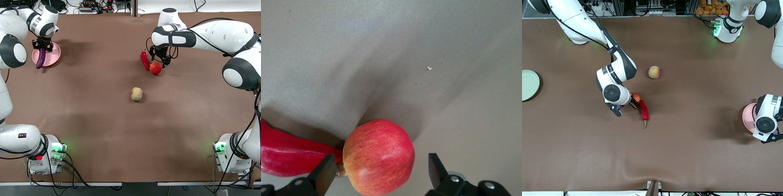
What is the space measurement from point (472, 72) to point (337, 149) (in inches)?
7.68

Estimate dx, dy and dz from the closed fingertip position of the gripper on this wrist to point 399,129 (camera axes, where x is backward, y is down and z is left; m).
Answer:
(-0.007, -0.027, -0.018)

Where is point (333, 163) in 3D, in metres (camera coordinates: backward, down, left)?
(-0.144, 0.059, 0.055)

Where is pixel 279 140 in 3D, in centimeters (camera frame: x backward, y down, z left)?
(-16.6, 4.5, 12.0)

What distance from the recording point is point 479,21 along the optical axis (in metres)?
0.177

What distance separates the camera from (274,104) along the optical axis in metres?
0.171

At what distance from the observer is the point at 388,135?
15.8 centimetres

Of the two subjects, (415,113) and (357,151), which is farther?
(415,113)

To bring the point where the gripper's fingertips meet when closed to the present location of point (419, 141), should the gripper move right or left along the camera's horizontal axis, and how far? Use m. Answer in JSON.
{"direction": "right", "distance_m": 0.048}

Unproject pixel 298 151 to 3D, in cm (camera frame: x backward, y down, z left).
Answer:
(-16.7, 5.7, 10.1)

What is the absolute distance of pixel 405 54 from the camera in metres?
0.175

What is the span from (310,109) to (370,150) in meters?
0.087

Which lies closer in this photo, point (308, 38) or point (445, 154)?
point (308, 38)

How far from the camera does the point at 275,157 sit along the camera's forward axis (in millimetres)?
161

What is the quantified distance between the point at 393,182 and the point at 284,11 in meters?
0.191

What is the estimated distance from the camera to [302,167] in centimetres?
17.0

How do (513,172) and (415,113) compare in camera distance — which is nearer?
(415,113)

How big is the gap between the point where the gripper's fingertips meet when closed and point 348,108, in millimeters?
68

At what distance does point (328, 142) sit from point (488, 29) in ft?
0.771

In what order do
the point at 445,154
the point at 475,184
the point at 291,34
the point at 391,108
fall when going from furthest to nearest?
the point at 475,184
the point at 445,154
the point at 391,108
the point at 291,34

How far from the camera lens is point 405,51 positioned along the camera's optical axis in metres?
0.174

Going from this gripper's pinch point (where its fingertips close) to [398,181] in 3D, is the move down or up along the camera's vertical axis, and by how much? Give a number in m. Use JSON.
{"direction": "down", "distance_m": 0.023}

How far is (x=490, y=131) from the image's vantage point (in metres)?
0.235

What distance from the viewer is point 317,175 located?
0.115m

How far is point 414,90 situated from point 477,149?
0.484ft

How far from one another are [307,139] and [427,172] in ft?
0.579

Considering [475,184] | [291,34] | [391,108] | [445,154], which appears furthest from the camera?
[475,184]
